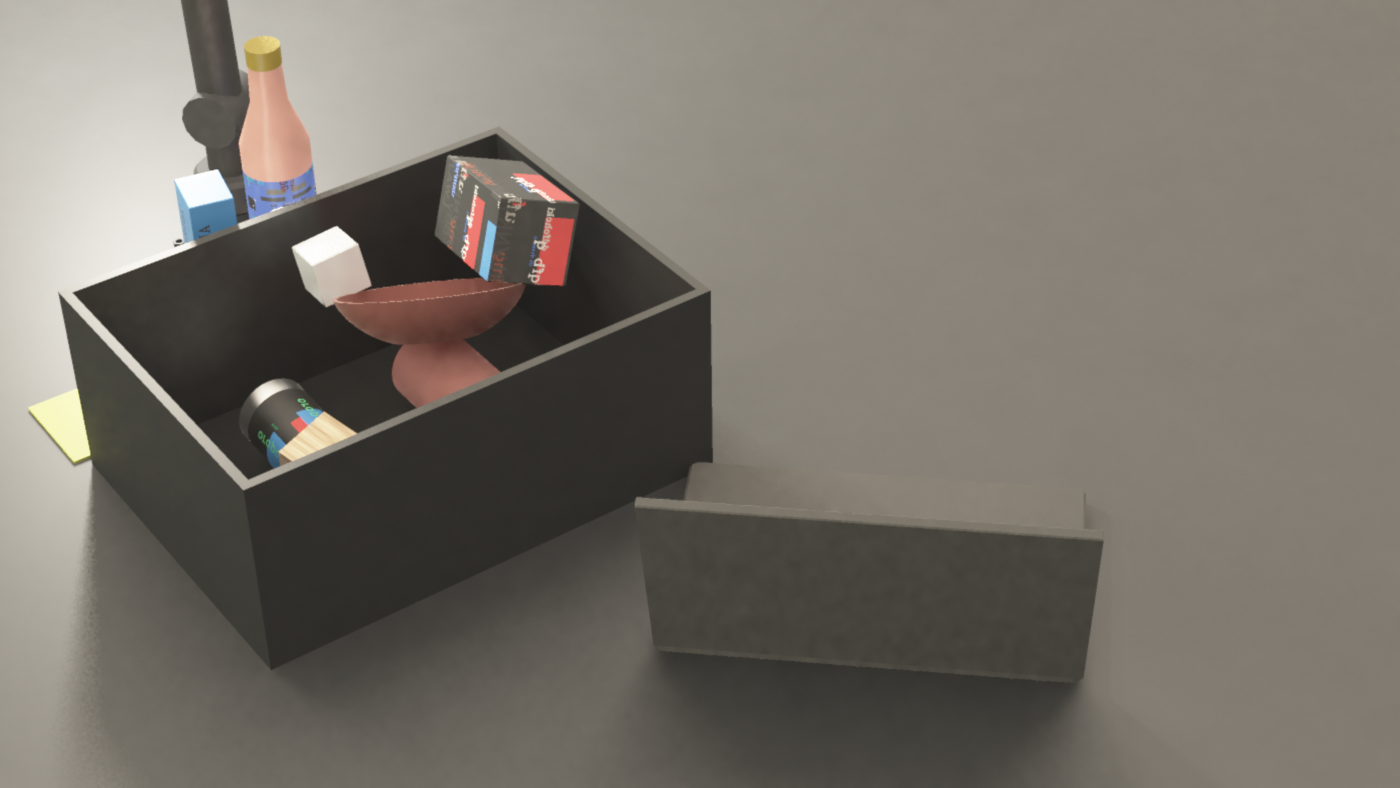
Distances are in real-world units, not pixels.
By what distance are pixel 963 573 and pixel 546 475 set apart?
0.365m

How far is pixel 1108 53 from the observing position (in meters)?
2.594

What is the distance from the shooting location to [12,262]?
2.322 m

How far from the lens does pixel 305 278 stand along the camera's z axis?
2.071 metres

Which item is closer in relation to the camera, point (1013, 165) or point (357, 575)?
point (357, 575)

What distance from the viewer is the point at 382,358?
219.4cm

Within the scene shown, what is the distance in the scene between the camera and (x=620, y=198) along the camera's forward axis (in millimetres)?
2393

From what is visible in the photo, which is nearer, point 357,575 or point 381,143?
point 357,575

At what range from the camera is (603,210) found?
6.781ft

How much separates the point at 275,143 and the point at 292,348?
18.1cm

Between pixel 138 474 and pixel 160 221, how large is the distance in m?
0.445

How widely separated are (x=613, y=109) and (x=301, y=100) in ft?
1.008

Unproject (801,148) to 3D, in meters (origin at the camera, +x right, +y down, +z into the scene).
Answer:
(0.096, -0.233, 2.458)

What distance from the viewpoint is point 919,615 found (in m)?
1.817

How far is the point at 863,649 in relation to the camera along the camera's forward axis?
1868 millimetres

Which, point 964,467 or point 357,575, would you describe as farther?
point 964,467

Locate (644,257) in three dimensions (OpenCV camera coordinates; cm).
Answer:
(-4.3, -10.7, 202.8)
